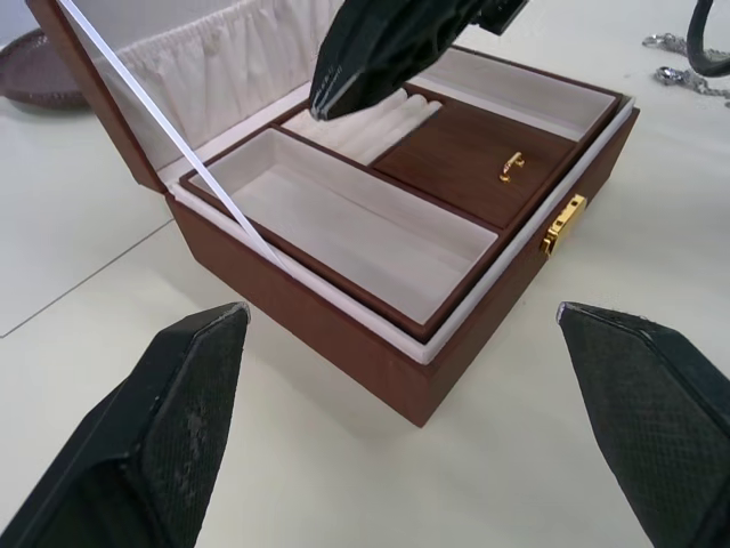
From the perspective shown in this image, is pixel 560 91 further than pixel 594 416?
Yes

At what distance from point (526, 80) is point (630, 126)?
71 mm

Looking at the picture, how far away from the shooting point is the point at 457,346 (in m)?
0.179

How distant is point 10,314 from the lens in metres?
0.267

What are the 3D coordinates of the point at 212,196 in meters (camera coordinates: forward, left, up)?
(0.223, 0.076, 0.038)

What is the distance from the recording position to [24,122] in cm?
40.7

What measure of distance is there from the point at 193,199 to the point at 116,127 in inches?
1.91

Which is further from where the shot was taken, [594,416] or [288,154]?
[288,154]

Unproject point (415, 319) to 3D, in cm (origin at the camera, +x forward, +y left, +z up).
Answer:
(18.6, -2.0, -1.9)

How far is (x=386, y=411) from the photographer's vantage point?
21.2 cm

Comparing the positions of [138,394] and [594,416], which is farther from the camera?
[594,416]

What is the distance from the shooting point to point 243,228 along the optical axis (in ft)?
0.692

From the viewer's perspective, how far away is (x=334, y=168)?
0.243 m

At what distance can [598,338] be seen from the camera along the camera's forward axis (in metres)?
0.085

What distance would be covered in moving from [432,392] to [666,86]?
1.180ft

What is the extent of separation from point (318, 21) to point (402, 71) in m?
0.186

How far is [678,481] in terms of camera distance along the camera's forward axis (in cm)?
6.4

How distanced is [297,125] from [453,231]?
0.119m

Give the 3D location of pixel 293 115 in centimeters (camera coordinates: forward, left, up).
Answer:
(27.1, 4.4, 9.5)

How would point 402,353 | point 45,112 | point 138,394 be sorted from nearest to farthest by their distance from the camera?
point 138,394
point 402,353
point 45,112

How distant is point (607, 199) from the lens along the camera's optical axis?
296mm

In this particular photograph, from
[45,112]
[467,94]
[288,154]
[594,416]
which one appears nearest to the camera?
[594,416]

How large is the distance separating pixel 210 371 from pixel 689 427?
2.91 inches
